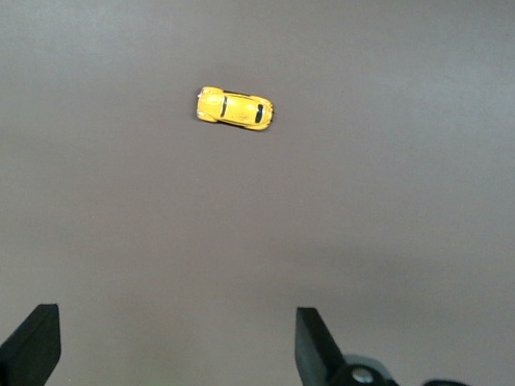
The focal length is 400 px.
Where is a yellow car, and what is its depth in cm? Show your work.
Position in the image: (220, 105)
Endpoints: (197, 101), (272, 116)
Size in the image = sqrt((272 - 197)^2 + (116 - 101)^2) = 76 px
Actual size ≈ 10.7 cm
Distance from the camera = focal length * actual size / size in the image = 400 * 10.7 / 76 = 56.3 cm
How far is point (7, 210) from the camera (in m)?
0.627
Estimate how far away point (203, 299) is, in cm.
63.3
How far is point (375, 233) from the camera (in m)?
0.605
